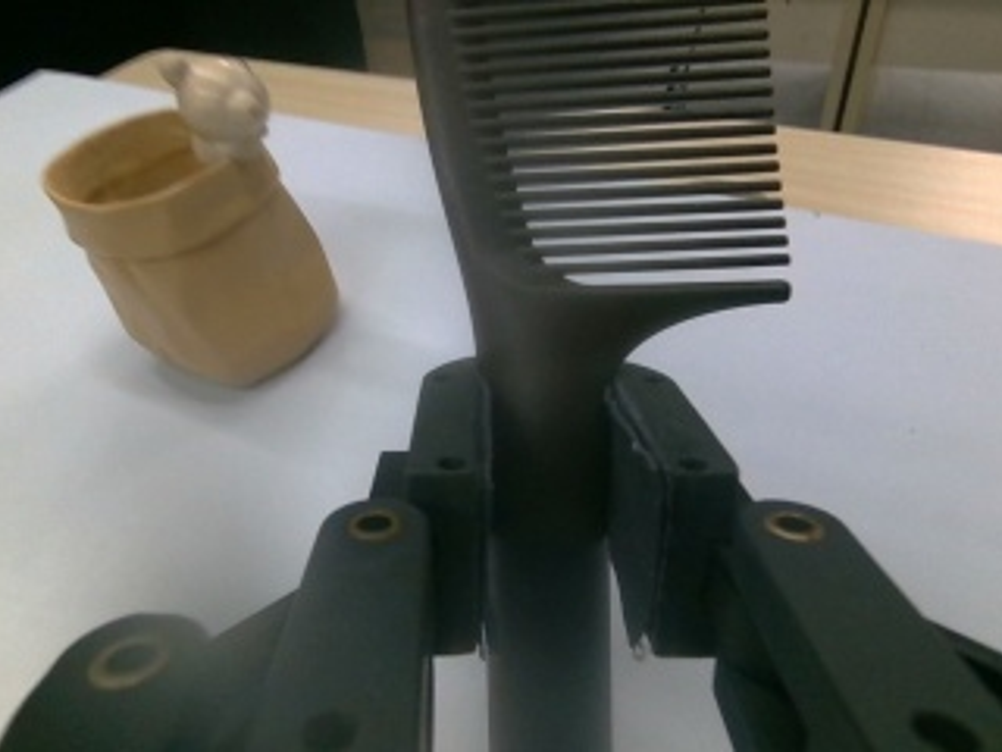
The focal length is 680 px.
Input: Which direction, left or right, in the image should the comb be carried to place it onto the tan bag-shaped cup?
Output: Left.
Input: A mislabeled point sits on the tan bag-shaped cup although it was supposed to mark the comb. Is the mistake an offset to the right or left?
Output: Left.
